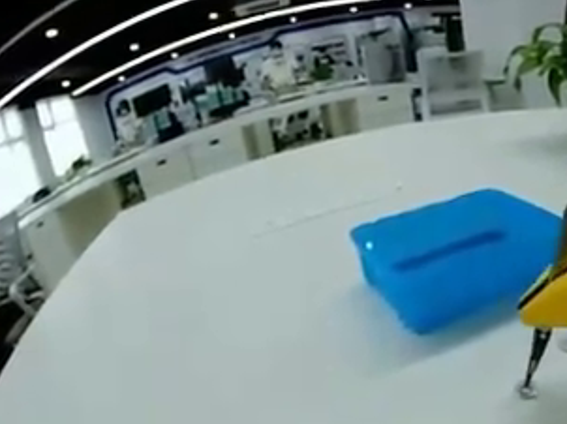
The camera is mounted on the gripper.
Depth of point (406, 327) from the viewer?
29 centimetres
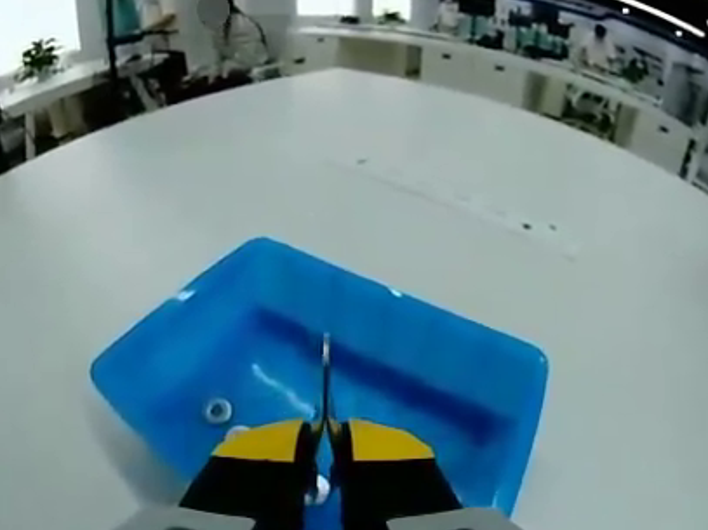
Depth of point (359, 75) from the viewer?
89 centimetres
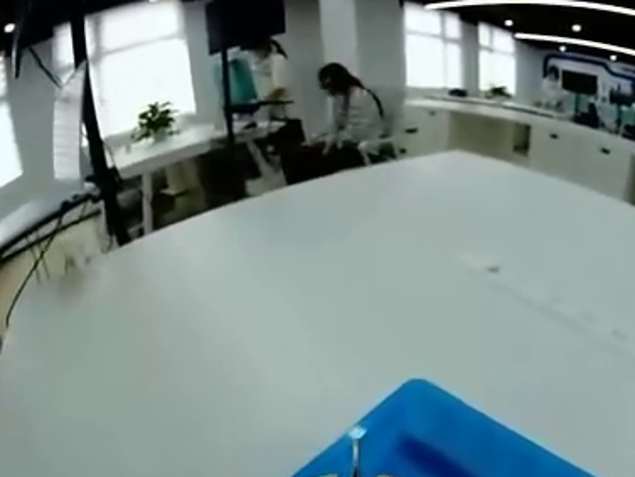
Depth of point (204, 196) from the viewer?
265 centimetres
